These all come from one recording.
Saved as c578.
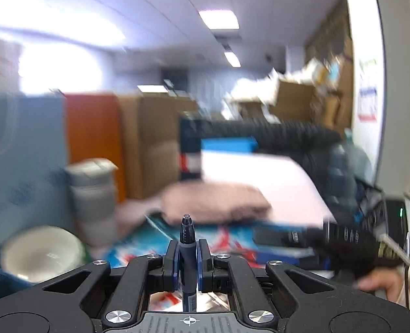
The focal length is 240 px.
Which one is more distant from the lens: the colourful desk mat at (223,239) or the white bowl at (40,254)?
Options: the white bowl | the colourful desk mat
the colourful desk mat

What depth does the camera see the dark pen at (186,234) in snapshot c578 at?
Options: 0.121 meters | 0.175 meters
0.121 meters

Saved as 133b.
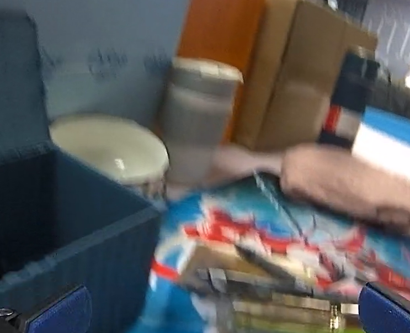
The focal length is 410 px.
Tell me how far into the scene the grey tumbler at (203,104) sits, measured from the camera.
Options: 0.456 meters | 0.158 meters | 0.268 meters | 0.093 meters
0.456 meters

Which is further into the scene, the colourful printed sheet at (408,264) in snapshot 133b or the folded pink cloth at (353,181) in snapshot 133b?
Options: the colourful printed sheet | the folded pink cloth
the folded pink cloth

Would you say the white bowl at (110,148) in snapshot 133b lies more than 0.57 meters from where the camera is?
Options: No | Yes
No

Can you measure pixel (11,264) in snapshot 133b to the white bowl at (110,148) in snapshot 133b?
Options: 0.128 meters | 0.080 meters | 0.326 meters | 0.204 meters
0.128 meters

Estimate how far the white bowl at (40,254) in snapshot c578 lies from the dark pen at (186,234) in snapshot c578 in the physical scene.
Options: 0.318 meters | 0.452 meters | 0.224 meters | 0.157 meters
0.224 meters

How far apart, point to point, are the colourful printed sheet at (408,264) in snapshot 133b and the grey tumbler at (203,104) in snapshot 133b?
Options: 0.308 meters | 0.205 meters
0.308 meters

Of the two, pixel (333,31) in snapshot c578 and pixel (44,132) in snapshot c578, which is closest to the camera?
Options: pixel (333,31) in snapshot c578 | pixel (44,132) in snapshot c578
pixel (44,132) in snapshot c578

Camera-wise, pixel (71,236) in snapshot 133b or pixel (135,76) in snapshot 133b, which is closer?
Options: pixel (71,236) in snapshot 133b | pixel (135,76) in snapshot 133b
pixel (71,236) in snapshot 133b

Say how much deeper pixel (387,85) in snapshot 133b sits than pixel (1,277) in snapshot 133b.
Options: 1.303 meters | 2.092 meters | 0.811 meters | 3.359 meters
1.303 meters

